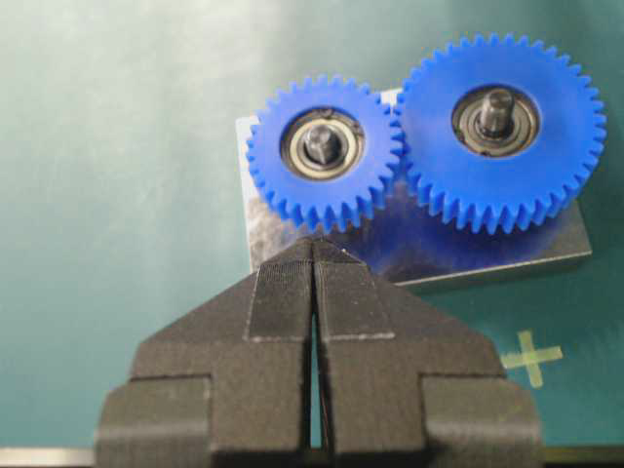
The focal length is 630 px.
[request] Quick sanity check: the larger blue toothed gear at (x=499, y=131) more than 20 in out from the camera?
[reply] No.
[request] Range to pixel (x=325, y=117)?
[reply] Roughly 9.7 in.
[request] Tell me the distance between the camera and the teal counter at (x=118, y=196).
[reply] Roughly 13.0 in.
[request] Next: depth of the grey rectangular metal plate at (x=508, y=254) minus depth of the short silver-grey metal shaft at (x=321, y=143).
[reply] Roughly 1.5 in.
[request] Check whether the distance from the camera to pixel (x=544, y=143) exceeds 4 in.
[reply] Yes.
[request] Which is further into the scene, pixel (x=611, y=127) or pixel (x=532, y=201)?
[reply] Pixel (x=611, y=127).
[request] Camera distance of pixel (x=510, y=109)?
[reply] Roughly 9.5 in.
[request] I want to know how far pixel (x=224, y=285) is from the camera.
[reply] Roughly 12.0 in.
